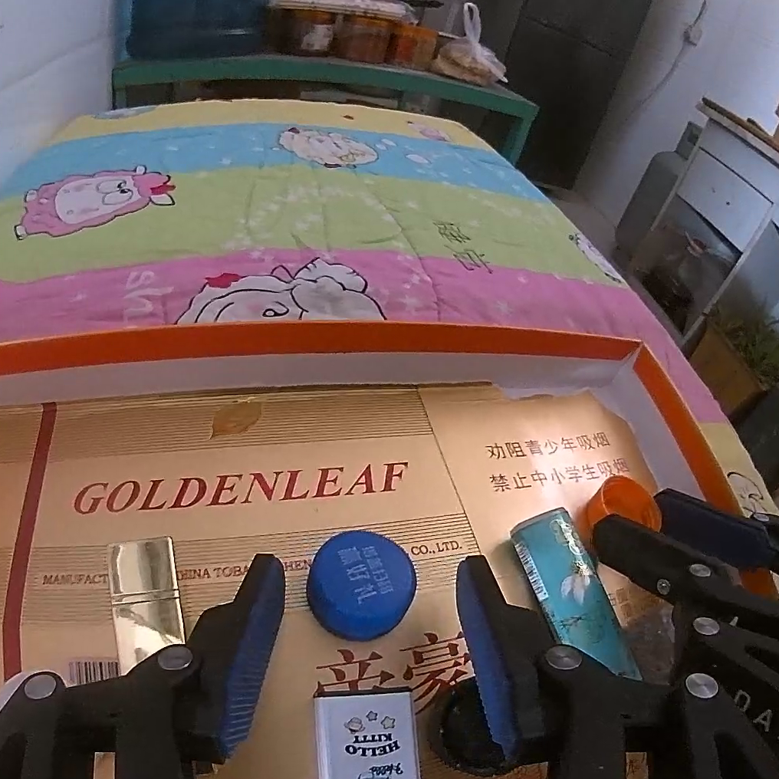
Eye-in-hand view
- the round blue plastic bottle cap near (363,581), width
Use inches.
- about 1 in
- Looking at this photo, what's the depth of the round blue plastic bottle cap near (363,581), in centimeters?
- about 12 cm
